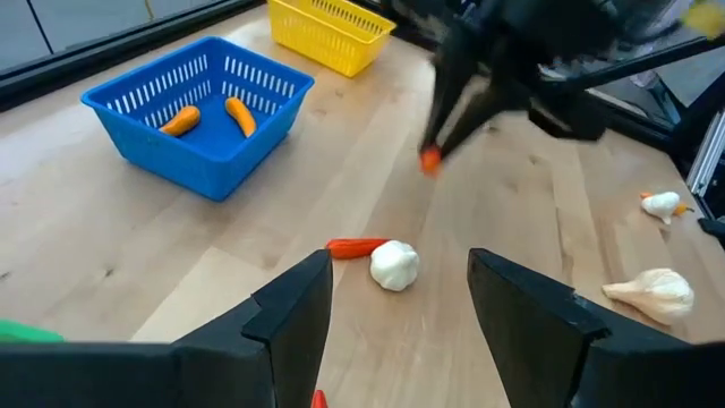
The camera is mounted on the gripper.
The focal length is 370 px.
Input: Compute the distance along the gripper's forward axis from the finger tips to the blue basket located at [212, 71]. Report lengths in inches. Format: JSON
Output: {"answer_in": 11.3}
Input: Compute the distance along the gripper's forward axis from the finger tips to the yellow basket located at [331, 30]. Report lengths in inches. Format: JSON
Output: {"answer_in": 15.8}
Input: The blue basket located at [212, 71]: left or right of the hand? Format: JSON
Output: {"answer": "left"}
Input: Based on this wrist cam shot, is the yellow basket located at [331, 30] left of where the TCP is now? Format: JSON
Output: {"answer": true}
